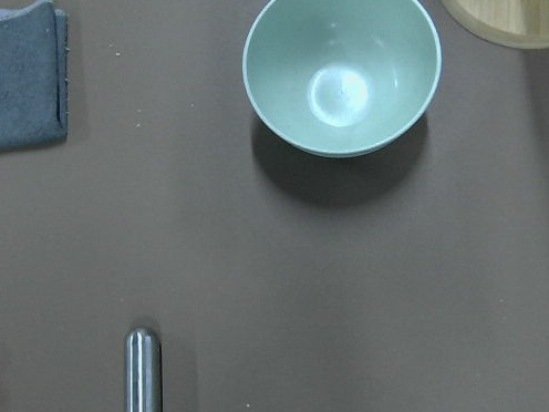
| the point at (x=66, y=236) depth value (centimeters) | 40.9 |
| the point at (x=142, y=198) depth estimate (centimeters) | 40.7 |
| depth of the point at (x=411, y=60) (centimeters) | 36.5 |
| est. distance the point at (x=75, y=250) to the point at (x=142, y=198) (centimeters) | 6.5 |
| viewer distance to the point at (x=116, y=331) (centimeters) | 38.6 |
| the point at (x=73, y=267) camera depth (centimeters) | 40.2 |
